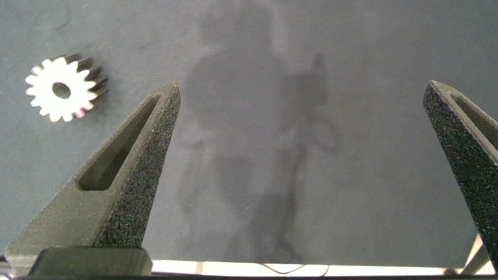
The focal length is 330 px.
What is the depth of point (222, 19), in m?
0.279
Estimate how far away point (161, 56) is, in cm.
28.2
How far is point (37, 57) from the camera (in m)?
0.270
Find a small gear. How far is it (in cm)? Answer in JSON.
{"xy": [66, 84], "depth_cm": 26.0}
